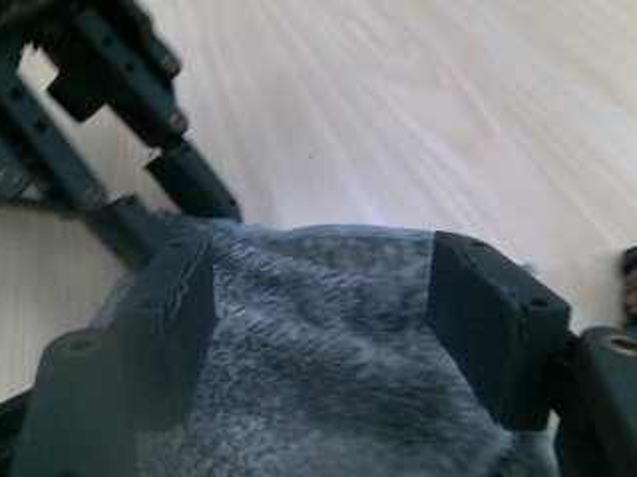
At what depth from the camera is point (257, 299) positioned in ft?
0.49

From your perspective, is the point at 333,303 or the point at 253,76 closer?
the point at 333,303

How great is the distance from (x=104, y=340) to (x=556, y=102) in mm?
241

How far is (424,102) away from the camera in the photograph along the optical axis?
0.767 ft

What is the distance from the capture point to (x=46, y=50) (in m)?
0.14

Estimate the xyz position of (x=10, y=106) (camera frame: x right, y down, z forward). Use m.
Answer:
(-0.087, -0.038, 0.115)

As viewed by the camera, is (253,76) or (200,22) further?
(200,22)

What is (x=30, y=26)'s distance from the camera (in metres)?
0.13

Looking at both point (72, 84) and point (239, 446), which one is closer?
point (239, 446)

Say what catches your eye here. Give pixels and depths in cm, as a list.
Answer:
- cloth (321, 348): 12.7 cm

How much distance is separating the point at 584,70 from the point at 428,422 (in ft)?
0.72

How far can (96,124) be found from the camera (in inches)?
9.65

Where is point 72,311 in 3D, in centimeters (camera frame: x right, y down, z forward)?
(-10.4, 3.1, 17.5)

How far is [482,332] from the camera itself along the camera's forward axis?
7.6 centimetres

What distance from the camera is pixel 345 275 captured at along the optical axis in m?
0.15

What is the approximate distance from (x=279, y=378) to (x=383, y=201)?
10.2 cm

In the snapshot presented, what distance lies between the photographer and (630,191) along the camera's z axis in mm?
194
